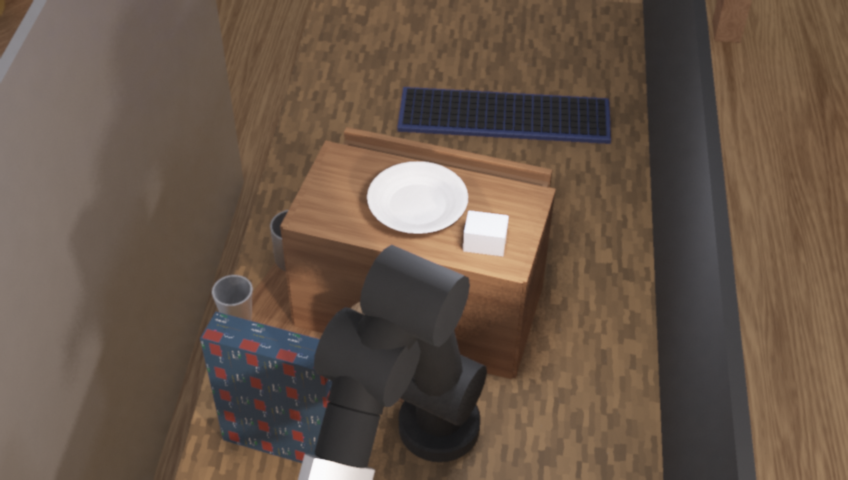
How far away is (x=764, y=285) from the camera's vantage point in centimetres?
296.9

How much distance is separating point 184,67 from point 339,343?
4.100ft

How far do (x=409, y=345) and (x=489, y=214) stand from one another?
1.122 feet

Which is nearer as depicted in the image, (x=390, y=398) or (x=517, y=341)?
(x=390, y=398)

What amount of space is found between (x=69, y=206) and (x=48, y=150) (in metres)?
0.139

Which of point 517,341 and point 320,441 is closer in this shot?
point 320,441

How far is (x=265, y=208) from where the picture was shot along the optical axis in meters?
2.167

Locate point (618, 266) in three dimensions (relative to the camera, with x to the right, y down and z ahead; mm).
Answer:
(356, 49, 2074)

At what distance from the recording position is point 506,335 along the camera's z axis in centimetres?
181.9

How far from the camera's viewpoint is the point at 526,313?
183.2 centimetres

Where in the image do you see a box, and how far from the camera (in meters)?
(485, 233), 1.725 meters

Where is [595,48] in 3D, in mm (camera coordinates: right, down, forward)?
(380, -424, 2509)

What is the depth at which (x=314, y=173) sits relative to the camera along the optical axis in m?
1.874

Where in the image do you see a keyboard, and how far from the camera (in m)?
(505,115), 2.329 m

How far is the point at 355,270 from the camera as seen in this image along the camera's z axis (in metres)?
1.812

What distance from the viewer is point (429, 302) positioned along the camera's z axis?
1.419m

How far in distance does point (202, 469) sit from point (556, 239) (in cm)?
77.5

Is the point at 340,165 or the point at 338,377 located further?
the point at 340,165

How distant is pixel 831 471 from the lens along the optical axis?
259.2 centimetres
